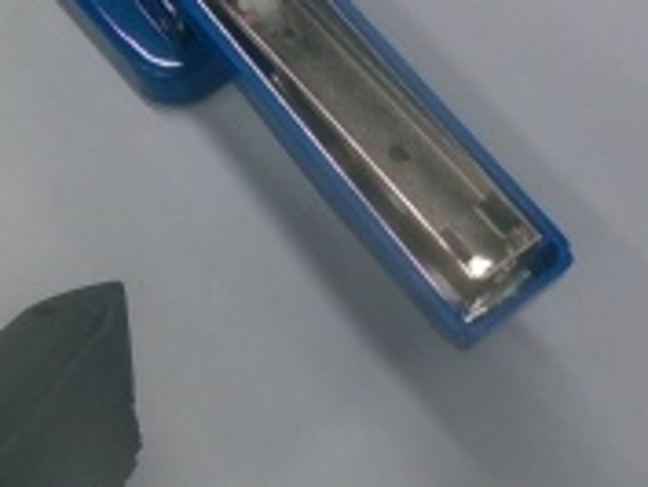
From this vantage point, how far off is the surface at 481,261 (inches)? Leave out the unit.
4.8
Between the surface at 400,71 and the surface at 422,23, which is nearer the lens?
surface at 400,71
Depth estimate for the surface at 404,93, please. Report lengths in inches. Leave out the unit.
5.4
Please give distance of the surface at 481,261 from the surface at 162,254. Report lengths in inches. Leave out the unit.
2.8
